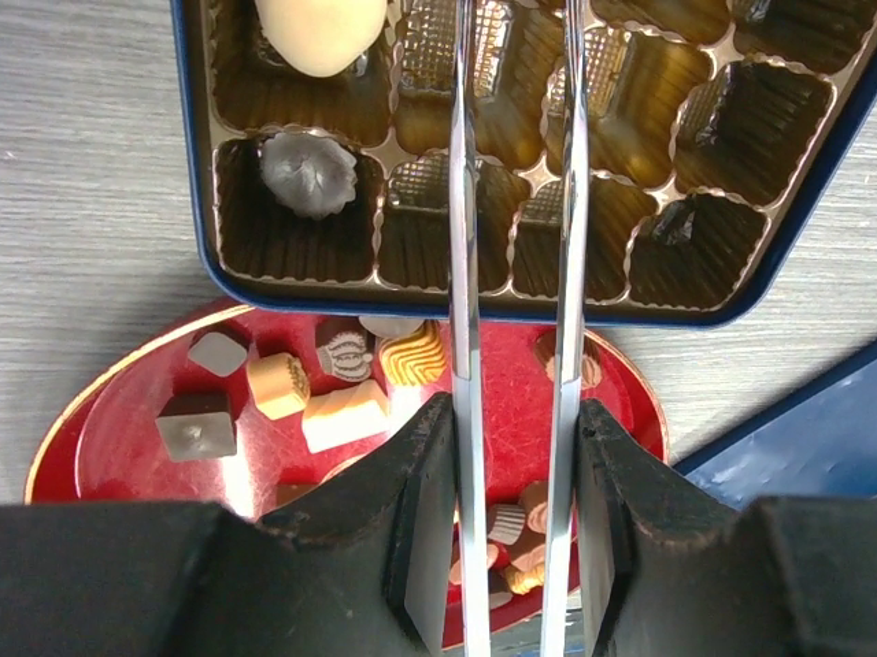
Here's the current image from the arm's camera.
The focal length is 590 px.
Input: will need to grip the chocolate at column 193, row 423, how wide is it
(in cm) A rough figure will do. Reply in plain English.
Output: The span of the chocolate at column 193, row 423 from edge to edge is 3 centimeters.
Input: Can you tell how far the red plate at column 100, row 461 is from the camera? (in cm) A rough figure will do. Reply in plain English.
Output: The depth of the red plate at column 100, row 461 is 26 centimeters.
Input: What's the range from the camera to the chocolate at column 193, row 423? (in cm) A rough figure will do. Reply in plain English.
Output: The chocolate at column 193, row 423 appears at a camera distance of 24 centimeters.
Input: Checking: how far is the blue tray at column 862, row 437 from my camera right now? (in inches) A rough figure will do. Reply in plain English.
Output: The z-distance from the camera to the blue tray at column 862, row 437 is 15 inches.
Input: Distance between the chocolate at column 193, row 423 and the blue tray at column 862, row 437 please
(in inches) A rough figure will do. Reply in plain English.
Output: The real-world distance between the chocolate at column 193, row 423 and the blue tray at column 862, row 437 is approximately 16 inches.
